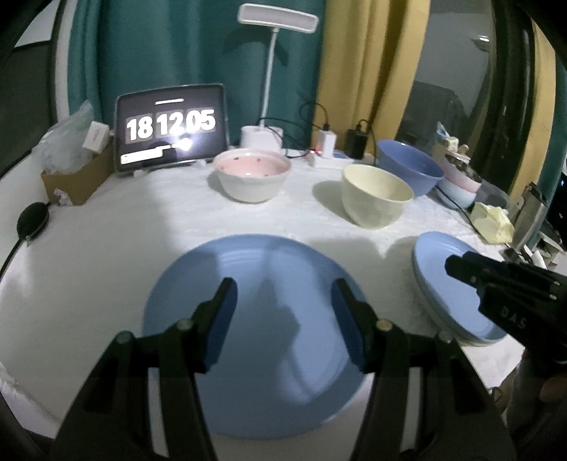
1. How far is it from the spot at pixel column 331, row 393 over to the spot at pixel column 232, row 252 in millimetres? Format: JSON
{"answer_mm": 165}
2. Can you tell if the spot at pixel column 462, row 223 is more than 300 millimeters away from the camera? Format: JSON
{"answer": true}
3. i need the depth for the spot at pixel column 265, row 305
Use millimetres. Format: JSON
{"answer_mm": 191}
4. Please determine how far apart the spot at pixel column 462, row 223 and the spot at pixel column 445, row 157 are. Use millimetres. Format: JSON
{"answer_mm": 154}
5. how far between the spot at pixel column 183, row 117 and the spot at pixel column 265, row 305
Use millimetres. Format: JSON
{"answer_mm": 398}
